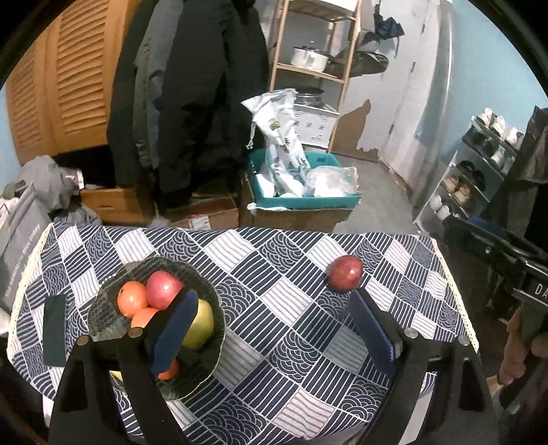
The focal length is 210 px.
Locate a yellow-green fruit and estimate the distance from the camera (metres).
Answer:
(202, 323), 0.259 metres

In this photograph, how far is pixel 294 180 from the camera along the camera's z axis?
2.157 ft

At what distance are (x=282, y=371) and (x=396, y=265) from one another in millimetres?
383

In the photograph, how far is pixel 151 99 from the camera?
1.337 ft

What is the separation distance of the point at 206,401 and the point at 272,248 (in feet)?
1.01

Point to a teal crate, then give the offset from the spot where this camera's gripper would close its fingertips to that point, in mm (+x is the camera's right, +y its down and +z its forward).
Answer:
(308, 199), offset (106, -128, 475)

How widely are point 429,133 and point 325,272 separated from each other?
1.70 m

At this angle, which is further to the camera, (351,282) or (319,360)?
(351,282)

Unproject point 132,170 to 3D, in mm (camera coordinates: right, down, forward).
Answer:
(-443, -190, 539)

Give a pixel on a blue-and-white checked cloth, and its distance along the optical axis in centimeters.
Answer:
(281, 274), 39.4 centimeters

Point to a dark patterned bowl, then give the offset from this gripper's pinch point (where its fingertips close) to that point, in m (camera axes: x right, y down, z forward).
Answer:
(103, 308), offset (-0.313, 0.109, 0.144)

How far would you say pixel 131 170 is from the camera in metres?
0.54

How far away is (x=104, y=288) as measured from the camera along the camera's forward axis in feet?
0.96

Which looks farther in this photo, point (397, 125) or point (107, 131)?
point (397, 125)

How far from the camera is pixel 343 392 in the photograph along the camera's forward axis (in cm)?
24.7

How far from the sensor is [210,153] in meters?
0.63

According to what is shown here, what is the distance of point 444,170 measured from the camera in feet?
3.64

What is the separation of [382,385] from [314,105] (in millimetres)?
979

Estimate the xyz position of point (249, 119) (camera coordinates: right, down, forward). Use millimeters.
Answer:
(-69, -329, 557)

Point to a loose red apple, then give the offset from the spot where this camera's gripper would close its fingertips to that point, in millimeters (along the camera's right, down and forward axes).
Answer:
[346, 273], offset (134, 42, 228)

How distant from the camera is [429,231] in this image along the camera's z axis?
1162 mm

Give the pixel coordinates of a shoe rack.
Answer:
(473, 178)

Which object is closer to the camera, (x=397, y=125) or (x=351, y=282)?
(x=351, y=282)
